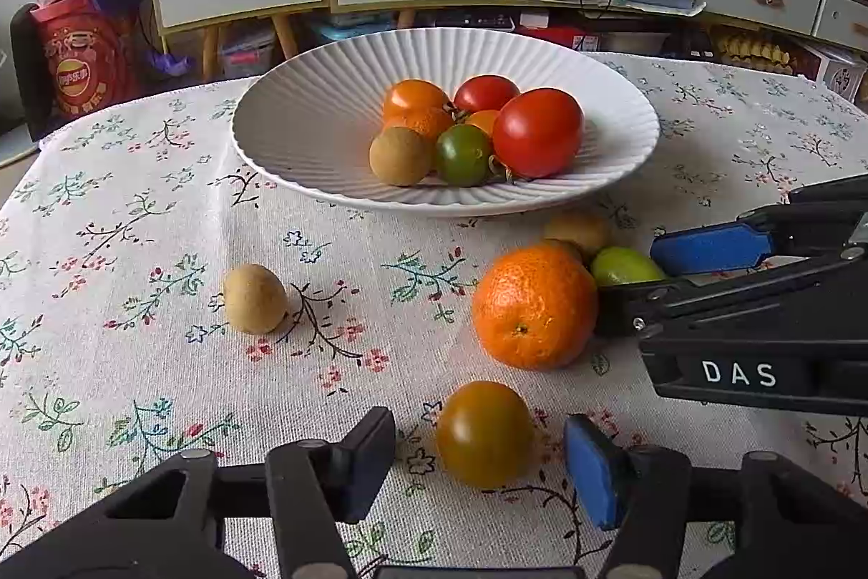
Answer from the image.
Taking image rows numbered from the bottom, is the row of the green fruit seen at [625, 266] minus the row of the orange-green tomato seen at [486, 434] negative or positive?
positive

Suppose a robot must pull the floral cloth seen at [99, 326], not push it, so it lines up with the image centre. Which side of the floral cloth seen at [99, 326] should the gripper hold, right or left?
right

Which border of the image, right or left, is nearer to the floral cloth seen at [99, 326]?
left

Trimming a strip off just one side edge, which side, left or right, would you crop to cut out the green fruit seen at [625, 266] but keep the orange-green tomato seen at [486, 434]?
right

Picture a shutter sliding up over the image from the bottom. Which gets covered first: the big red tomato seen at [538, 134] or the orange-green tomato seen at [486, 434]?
the orange-green tomato

